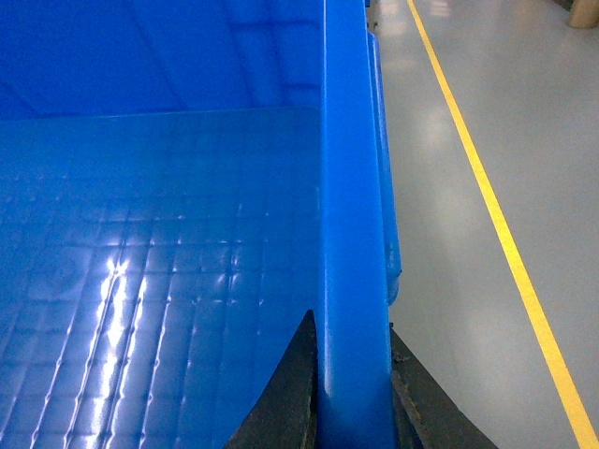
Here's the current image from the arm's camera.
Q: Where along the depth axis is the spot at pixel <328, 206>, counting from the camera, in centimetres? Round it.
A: about 9cm
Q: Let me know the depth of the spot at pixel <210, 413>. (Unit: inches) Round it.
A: about 9in
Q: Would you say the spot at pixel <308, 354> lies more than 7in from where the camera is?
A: no
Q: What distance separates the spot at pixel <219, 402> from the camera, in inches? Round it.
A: about 9in
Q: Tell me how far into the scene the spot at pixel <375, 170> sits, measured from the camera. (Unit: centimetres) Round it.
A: about 10cm
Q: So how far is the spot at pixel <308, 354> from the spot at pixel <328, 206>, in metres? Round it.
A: about 0.04m
